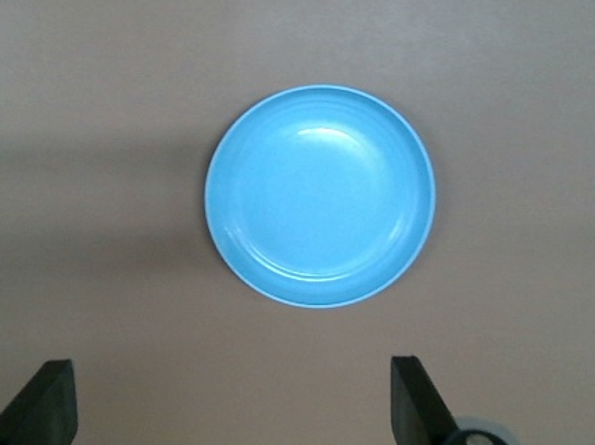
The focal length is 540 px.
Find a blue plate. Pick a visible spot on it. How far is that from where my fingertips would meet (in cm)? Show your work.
Where the fingertips would meet: pixel (234, 365), depth ≈ 16.4 cm
Blue plate: pixel (319, 187), depth ≈ 48.0 cm
Ahead = object depth − fingertip depth = 48.0 − 16.4 = 31.6 cm
Right of the fingertips ≈ 5.6 cm
Down from the fingertips ≈ -4.4 cm
Total distance = √(ahead² + right² + down²) = √(31.6² + 5.6² + (-4.4)²) = 32.4 cm
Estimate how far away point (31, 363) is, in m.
0.517
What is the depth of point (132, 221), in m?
0.492
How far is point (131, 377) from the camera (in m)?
0.518
